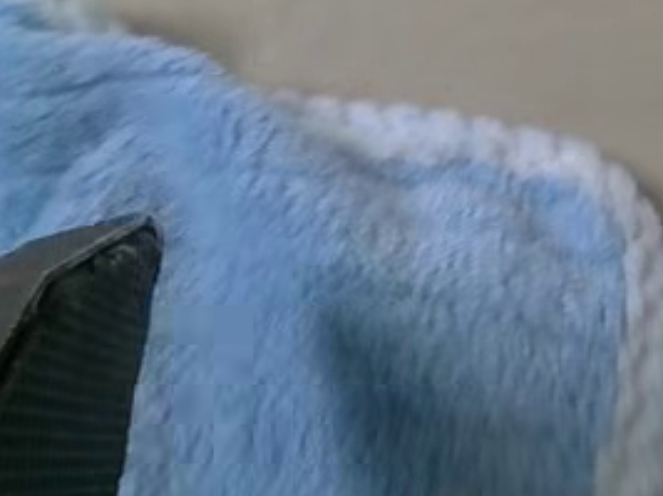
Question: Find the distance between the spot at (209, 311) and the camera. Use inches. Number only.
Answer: 5.0

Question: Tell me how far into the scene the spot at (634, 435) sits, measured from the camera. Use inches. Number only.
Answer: 4.4

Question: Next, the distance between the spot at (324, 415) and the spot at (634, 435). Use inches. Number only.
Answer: 1.4

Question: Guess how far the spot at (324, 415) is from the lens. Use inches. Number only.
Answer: 4.6

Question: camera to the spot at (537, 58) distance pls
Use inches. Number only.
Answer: 5.8

